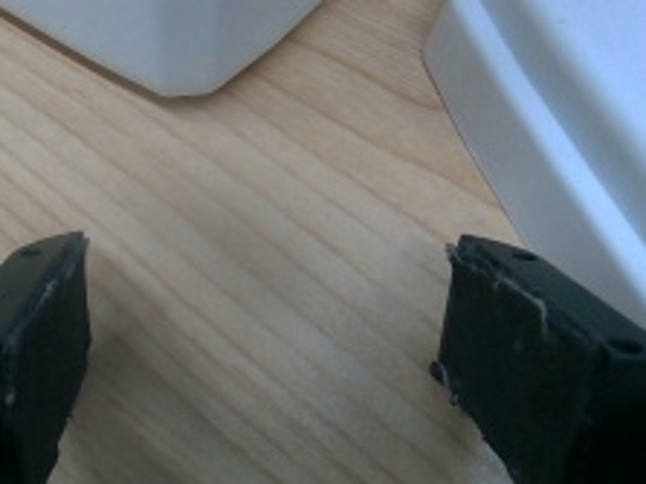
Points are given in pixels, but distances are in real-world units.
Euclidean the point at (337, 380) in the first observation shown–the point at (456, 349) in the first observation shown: 2.1 cm.
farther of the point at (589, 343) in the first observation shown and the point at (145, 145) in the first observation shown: The point at (145, 145) in the first observation shown.
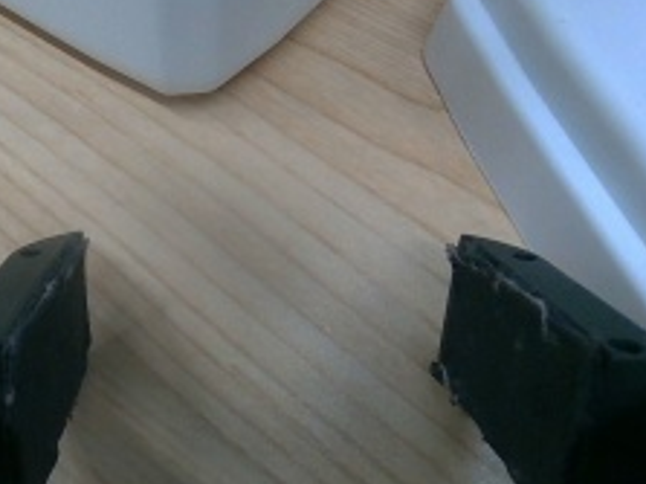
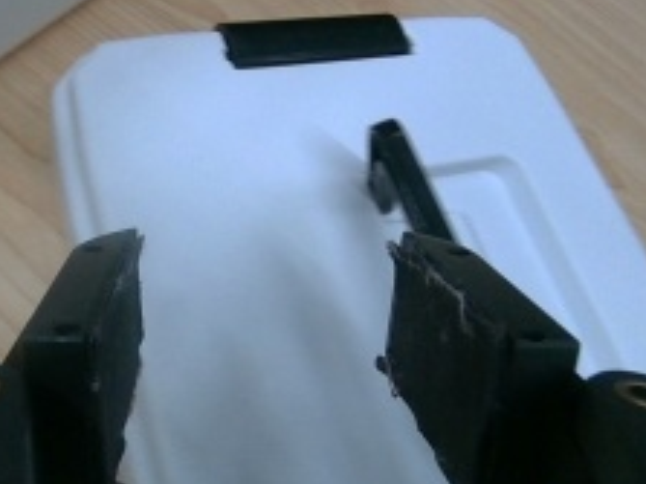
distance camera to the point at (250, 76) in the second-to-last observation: 13.9 cm.
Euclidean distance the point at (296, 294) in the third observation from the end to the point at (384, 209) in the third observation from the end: 2.5 cm.
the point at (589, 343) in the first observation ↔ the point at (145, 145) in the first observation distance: 8.9 cm.
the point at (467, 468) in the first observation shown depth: 10.3 cm.
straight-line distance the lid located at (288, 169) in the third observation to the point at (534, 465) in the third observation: 12.3 cm.
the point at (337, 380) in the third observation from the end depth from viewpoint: 10.7 cm.
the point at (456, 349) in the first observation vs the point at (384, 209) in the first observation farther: The point at (384, 209) in the first observation.
